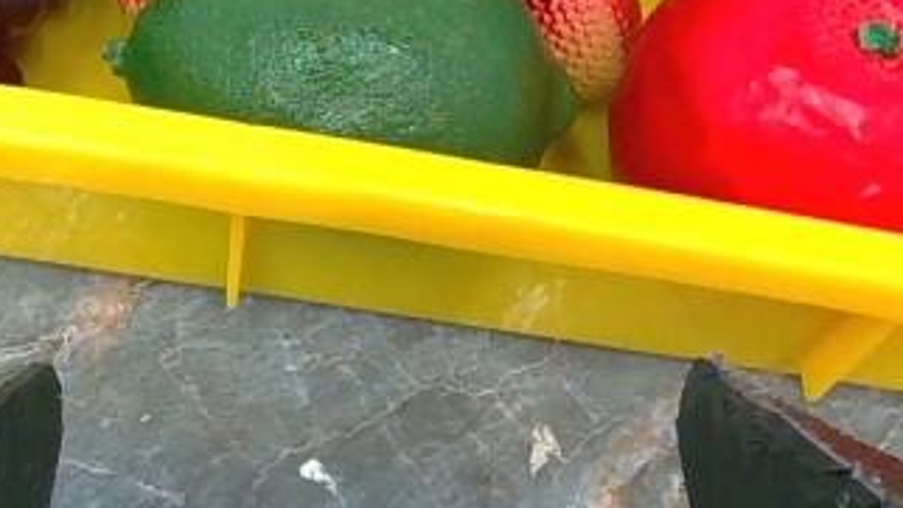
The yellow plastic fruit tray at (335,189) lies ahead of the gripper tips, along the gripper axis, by 0.042 m.
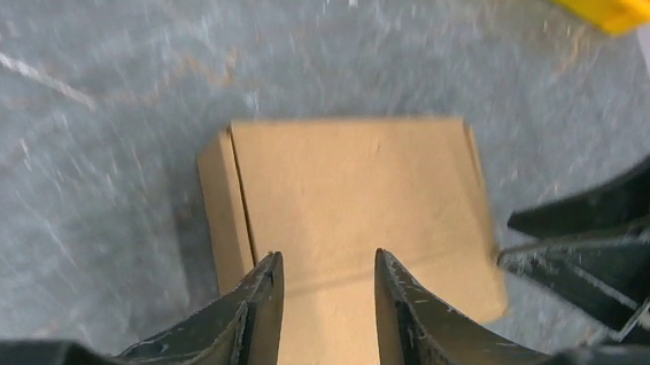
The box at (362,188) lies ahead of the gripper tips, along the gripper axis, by 0.091 m.
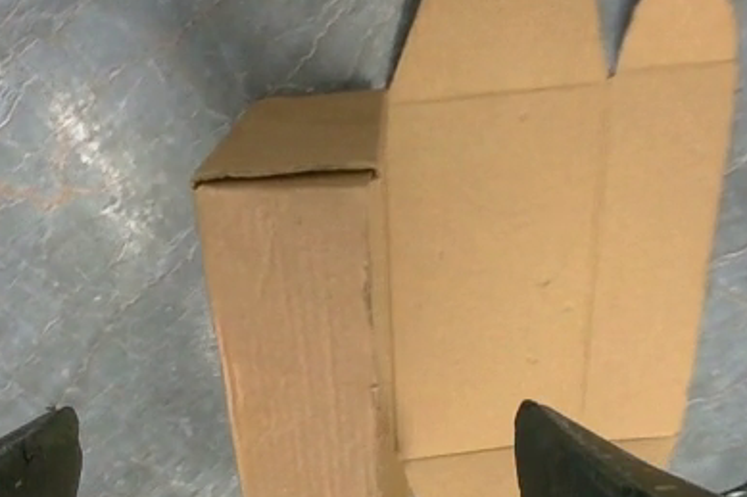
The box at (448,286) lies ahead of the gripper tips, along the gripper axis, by 0.140 m.
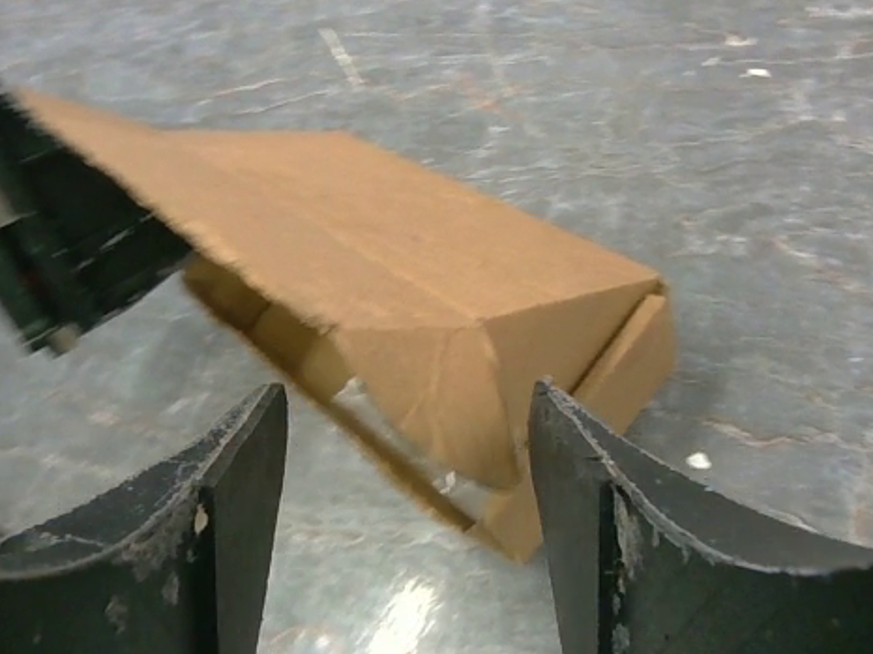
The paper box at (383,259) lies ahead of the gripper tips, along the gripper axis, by 0.049 m.
